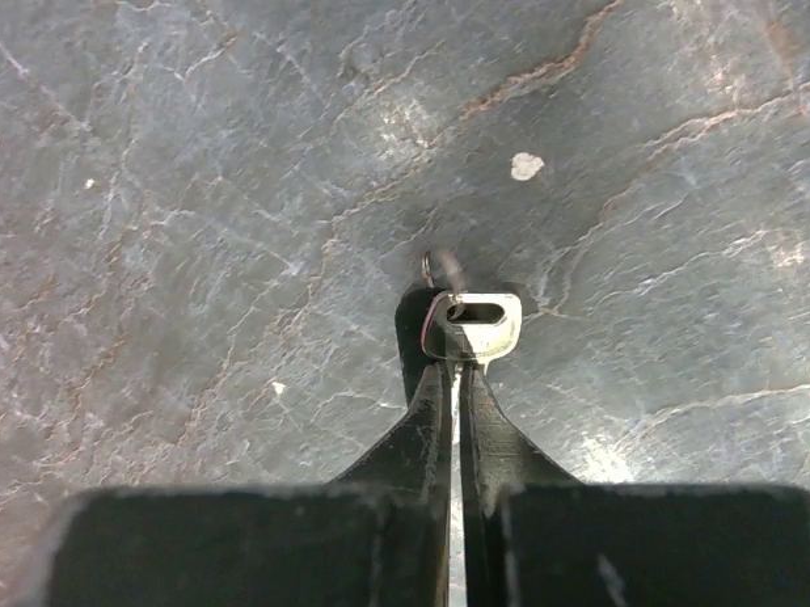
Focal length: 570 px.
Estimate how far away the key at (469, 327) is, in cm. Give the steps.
True span ~ 2.5 cm
Edges: (424, 327), (521, 329)
Span in the image = sqrt((521 - 424)**2 + (329 - 327)**2) = 97 px
Distance = focal length * true span / span in the image = 570 * 2.5 / 97 = 14.7 cm
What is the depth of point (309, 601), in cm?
3.0
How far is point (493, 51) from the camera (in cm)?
11.5
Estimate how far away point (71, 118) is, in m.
0.137
